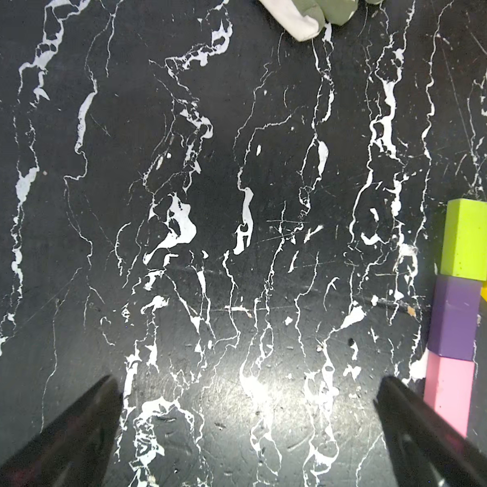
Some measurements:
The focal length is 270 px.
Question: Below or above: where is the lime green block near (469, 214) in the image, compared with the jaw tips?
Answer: above

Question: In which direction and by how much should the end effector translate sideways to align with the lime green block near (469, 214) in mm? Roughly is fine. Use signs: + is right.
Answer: 175

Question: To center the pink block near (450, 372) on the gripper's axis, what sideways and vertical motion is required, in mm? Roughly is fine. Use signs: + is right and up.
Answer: [157, -100]

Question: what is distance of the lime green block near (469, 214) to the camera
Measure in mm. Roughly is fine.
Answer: 221

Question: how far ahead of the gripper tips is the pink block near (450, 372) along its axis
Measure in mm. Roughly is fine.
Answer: 86

